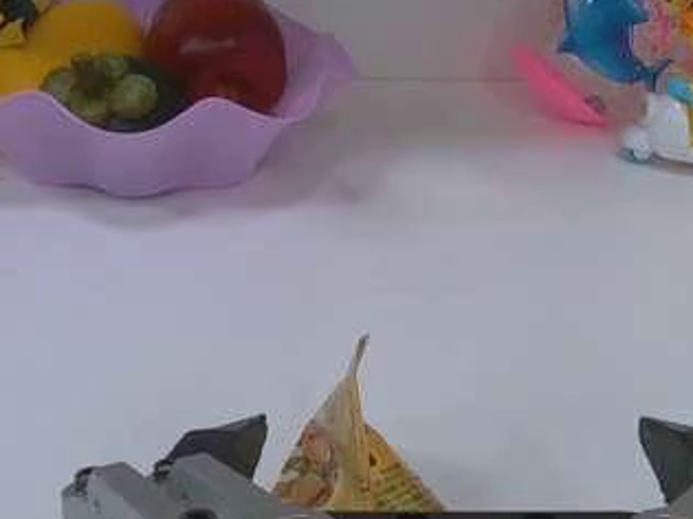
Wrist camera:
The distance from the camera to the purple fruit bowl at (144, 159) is 38.4cm.
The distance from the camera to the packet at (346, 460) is 19.9cm.
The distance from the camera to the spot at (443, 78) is 61.8cm.
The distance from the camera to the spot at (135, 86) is 39.3cm.
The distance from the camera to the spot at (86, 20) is 45.8cm.
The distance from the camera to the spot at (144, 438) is 27.7cm.
